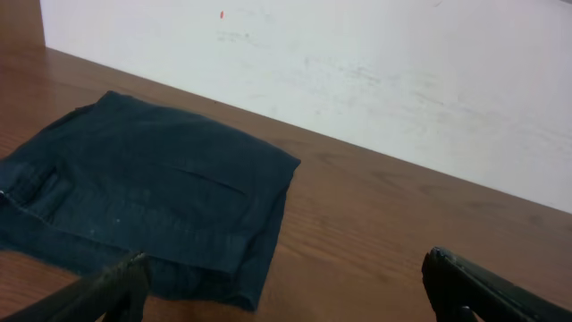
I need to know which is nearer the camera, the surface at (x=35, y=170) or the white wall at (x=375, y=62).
The surface at (x=35, y=170).
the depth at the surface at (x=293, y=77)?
0.561 meters.
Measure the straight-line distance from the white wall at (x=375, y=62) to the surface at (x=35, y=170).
0.510 meters.
